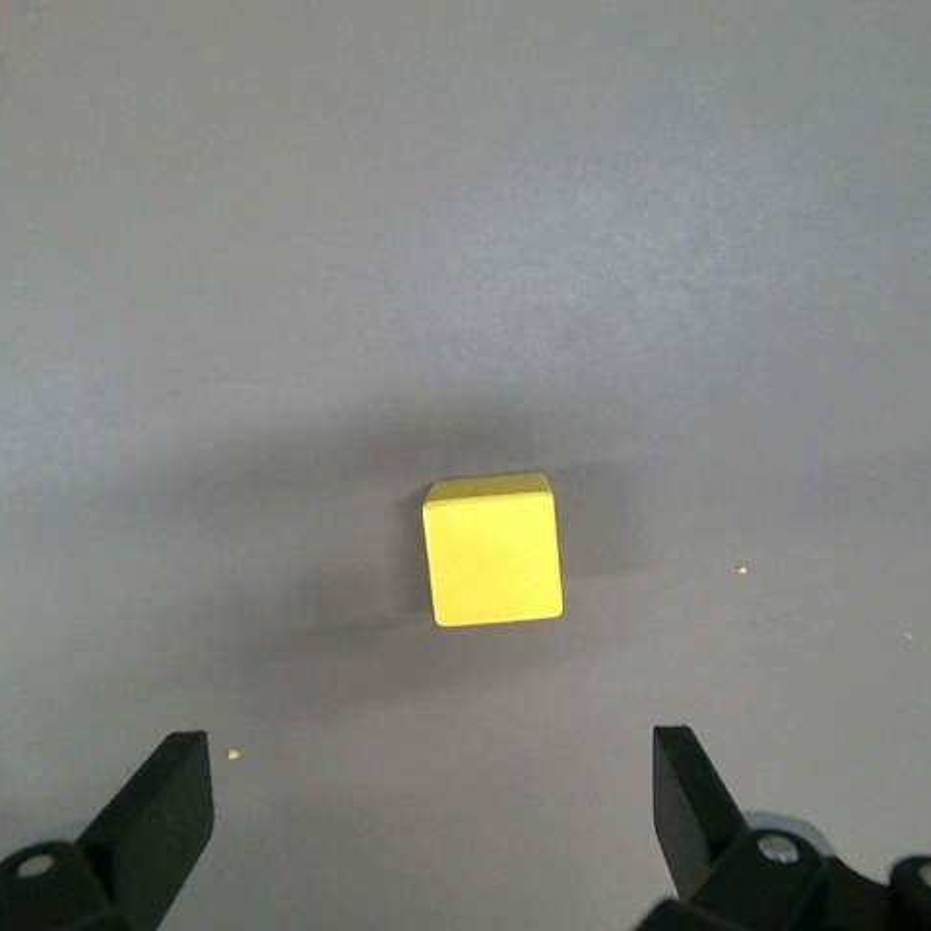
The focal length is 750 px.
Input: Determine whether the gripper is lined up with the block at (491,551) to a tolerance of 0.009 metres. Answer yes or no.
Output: no
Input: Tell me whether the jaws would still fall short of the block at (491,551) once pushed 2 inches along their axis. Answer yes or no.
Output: yes
